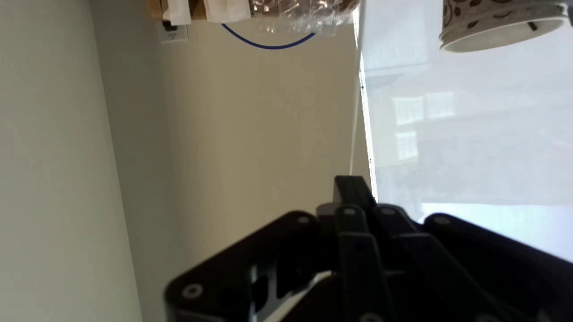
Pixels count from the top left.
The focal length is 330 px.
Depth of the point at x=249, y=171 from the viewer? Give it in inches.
The point at x=249, y=171 sits about 33.3 in away.
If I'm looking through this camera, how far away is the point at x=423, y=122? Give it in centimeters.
90.4 cm from the camera.
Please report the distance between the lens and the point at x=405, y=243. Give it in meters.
0.099 m from the camera.
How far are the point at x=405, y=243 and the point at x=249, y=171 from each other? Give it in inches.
Looks like 29.9 in.
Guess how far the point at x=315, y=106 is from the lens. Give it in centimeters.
84.3 cm from the camera.
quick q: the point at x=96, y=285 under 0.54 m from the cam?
No
